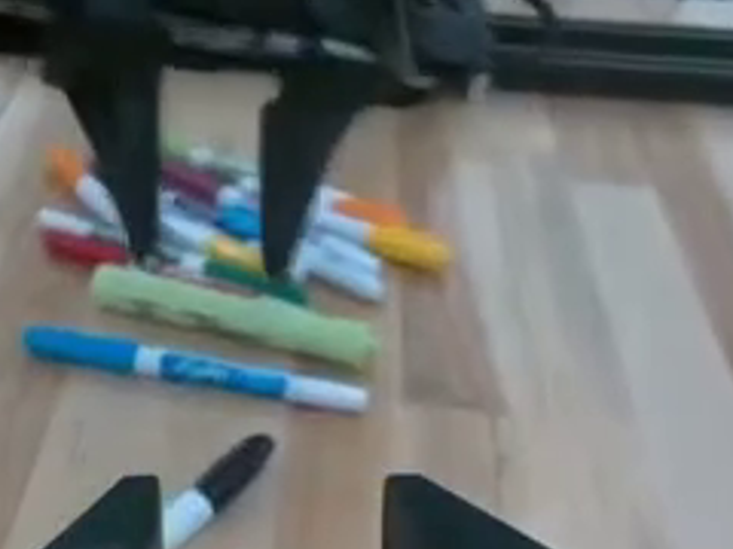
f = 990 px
**Question:** I'd like the distance from the camera to the spot at pixel (x=29, y=382). Report lengths in millimeters. Number only.
**Answer:** 367

**Question:** From where the camera sits, does the spot at pixel (x=59, y=452) lie nearer than the spot at pixel (x=450, y=516)?
**Answer:** No.

**Question:** Farther one, the spot at pixel (x=343, y=547) or the spot at pixel (x=566, y=160)?
**Answer:** spot at pixel (x=566, y=160)

**Question:** What is the Euclidean distance between the spot at pixel (x=209, y=404) and the spot at pixel (x=59, y=452) in millimeters? Number only.
**Answer:** 60

**Question:** Estimate depth: the spot at pixel (x=209, y=404). Report lengths in millimeters. Number only.
**Answer:** 372

**Question:** How far is the spot at pixel (x=438, y=361) from where the picture was taken in millimeters? Number only.
**Answer:** 412

